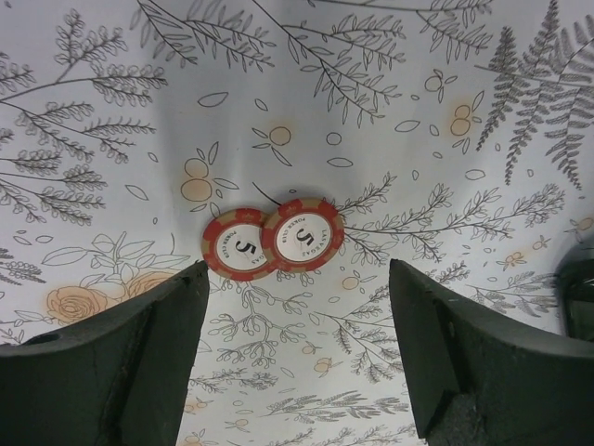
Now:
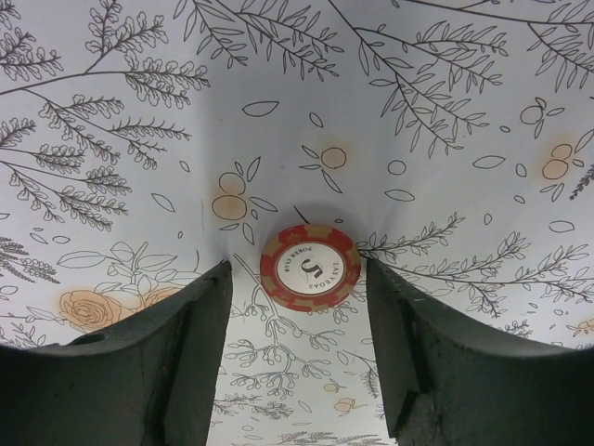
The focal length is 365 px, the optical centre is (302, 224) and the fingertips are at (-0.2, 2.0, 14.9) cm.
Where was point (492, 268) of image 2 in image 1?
[427, 218]
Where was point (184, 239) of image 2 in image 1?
[159, 224]
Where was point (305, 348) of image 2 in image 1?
[280, 314]
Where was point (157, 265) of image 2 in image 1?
[136, 252]
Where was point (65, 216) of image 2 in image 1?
[46, 215]
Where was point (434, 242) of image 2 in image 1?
[375, 200]
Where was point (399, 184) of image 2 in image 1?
[338, 153]
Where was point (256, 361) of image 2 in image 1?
[237, 334]
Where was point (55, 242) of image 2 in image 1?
[38, 242]
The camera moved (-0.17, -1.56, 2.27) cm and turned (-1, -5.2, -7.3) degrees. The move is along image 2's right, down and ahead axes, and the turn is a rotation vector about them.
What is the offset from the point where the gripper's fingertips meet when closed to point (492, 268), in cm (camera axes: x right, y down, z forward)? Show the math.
In image 1: (427, 218)
Lens distortion: small
Corrected for the turn = (427, 218) rotated by (1, 5.2, 7.3) degrees = (465, 230)
Parallax in y = 230 - 268 = -38 px
Pixels from centre = 230 - 224 = 6 px
Depth = (focal length * move down - pixels from centre * move ahead) / parallax = (365 * (-1.56) - 6 * 2.27) / (-38) = (-569.4 - 13.62) / (-38) = -583.02 / (-38) = 15.3 cm
Right of the camera = (x - centre x) * depth / focal length = (492 - 302) * 15.3 / 365 = 8.0 cm
Down from the camera = (y - centre y) * depth / focal length = (268 - 224) * 15.3 / 365 = 1.8 cm
Offset = (right, down, depth) - fingertips = (8.0, 1.8, 15.3) - (-0.2, 2.0, 14.9) = (8.2, -0.2, 0.4) cm
Between the fingers? no
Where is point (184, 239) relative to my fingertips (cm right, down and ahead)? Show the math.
In image 1: (159, 224)
Lens distortion: small
Corrected for the turn = (159, 224) rotated by (1, 5.2, 7.3) degrees = (197, 202)
Parallax in y = 202 - 239 = -37 px
Pixels from centre = 202 - 224 = -22 px
Depth = (focal length * move down - pixels from centre * move ahead) / parallax = (365 * (-1.56) - (-22) * 2.27) / (-37) = (-569.4 - (-49.94)) / (-37) = -519.46 / (-37) = 14.0 cm
Right of the camera = (x - centre x) * depth / focal length = (184 - 302) * 14.0 / 365 = -4.5 cm
Down from the camera = (y - centre y) * depth / focal length = (239 - 224) * 14.0 / 365 = 0.6 cm
Offset = (right, down, depth) - fingertips = (-4.5, 0.6, 14.0) - (-0.2, 2.0, 14.9) = (-4.3, -1.4, -0.9) cm
Between the fingers? maybe
